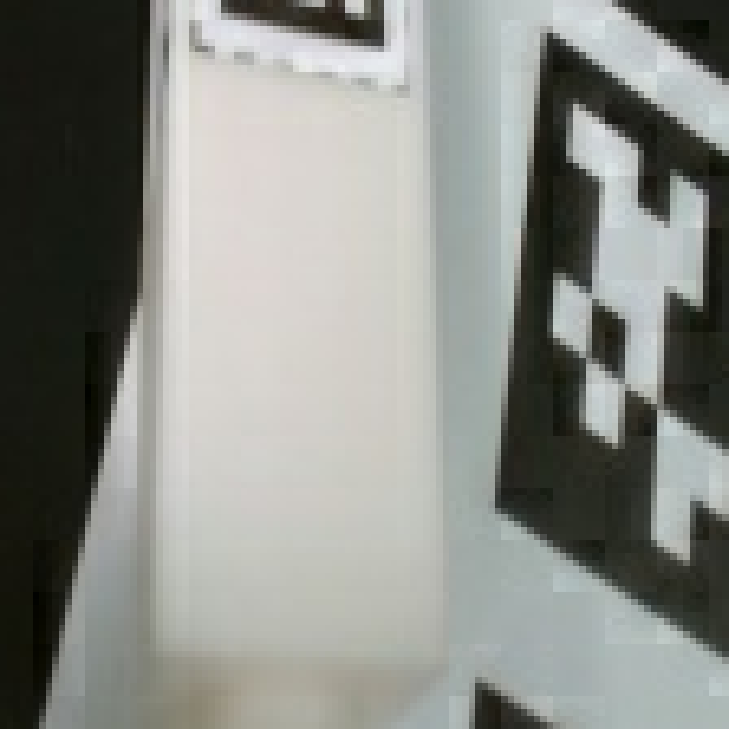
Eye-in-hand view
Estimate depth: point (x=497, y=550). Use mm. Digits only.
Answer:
143
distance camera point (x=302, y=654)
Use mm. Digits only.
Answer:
102
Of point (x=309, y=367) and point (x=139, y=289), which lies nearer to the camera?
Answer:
point (x=309, y=367)
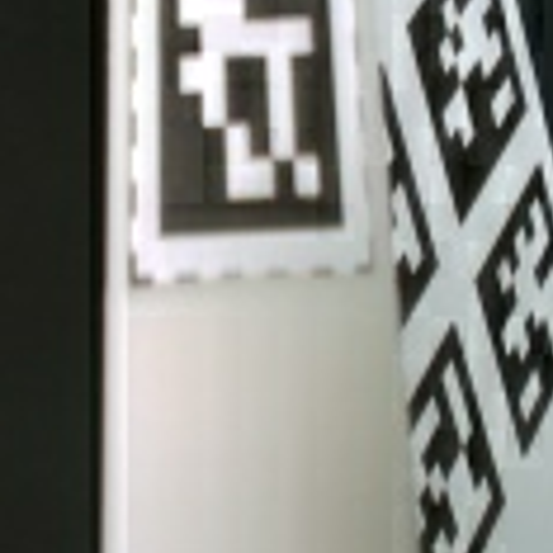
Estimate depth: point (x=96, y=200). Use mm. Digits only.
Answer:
197
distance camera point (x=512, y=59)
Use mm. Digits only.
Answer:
304
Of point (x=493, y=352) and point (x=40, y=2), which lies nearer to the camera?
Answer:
point (x=40, y=2)
